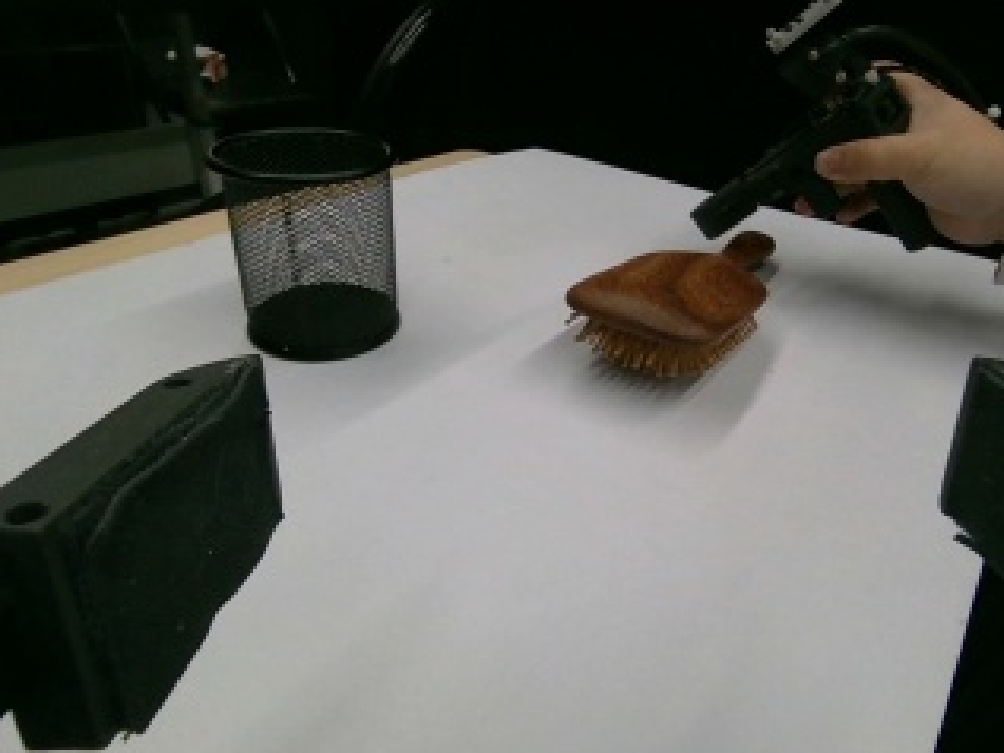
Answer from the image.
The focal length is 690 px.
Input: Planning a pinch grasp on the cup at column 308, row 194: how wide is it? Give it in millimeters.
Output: about 74 mm
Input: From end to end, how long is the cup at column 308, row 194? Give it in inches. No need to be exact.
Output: about 5 in
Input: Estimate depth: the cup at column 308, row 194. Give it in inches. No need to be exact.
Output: about 12 in
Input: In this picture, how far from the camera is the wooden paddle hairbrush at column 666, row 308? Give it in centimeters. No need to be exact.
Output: about 33 cm
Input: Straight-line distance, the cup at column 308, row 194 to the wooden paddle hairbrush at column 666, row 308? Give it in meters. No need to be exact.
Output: about 0.17 m
